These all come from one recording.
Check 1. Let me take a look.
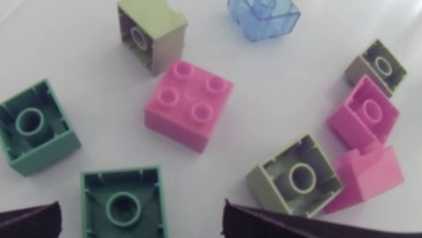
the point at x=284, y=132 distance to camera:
16.0 cm
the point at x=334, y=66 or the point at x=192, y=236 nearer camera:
The point at x=192, y=236
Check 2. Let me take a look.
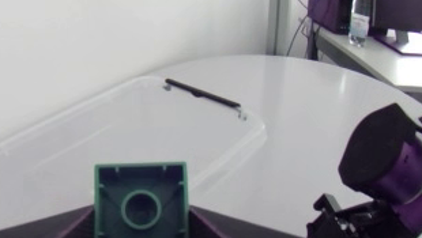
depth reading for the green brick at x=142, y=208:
9.5 cm
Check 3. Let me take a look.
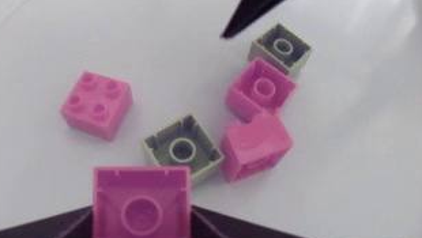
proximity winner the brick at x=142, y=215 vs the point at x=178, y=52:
The brick at x=142, y=215
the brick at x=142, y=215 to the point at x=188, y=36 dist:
15.9 cm
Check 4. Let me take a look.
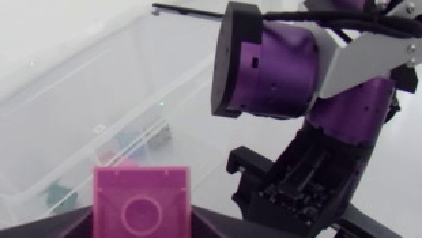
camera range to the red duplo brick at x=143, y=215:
9.3 cm
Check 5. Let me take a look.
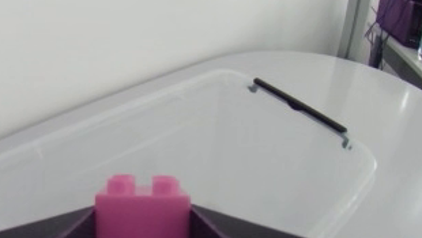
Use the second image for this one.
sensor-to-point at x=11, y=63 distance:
51.4 cm
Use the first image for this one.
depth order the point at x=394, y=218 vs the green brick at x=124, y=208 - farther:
The point at x=394, y=218
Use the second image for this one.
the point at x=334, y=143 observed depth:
59.3 cm
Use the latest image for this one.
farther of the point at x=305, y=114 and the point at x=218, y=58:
The point at x=218, y=58
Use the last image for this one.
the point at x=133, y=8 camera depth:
55.7 cm
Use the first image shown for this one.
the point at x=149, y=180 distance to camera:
12.2 cm
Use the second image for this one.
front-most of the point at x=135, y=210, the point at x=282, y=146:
The point at x=135, y=210
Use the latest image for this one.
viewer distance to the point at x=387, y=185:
45.4 cm
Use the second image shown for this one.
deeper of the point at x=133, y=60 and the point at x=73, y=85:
The point at x=133, y=60
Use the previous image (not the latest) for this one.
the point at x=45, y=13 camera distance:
57.4 cm
